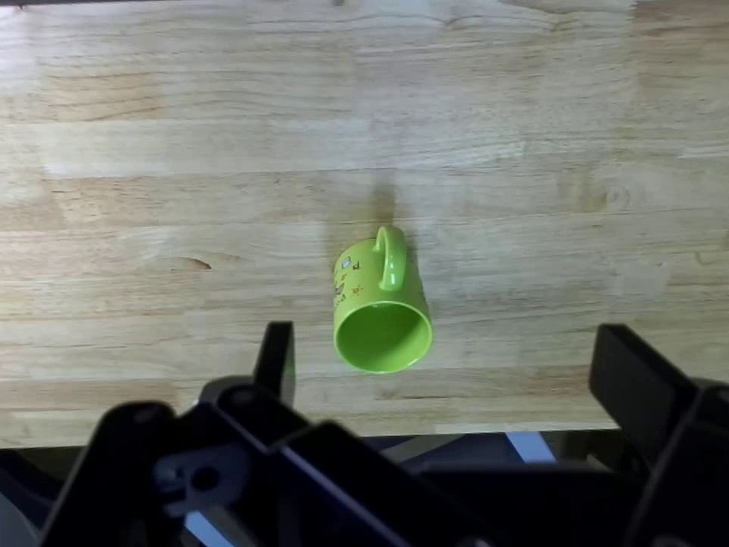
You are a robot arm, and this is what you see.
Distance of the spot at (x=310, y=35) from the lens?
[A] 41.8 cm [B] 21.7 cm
[A] 41.8 cm
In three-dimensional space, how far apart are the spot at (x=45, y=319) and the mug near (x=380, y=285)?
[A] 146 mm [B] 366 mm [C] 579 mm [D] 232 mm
[B] 366 mm
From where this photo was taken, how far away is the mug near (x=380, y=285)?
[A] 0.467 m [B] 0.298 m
[A] 0.467 m
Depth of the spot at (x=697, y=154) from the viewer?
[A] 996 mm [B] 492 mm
[B] 492 mm
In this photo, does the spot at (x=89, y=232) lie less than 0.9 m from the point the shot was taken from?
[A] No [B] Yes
[B] Yes
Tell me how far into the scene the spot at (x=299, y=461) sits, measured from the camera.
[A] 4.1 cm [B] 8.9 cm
[B] 8.9 cm
